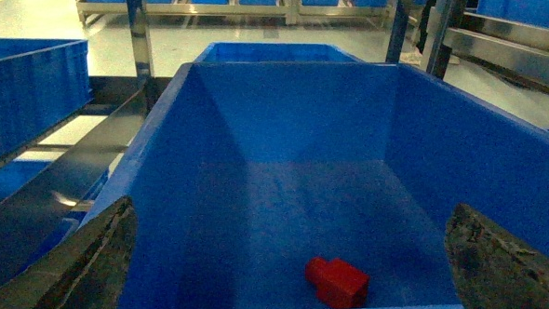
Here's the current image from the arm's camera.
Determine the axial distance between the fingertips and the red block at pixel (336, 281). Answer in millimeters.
149 mm
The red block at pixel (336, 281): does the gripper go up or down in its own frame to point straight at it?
down
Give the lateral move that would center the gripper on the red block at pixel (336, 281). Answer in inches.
right by 2.5 in
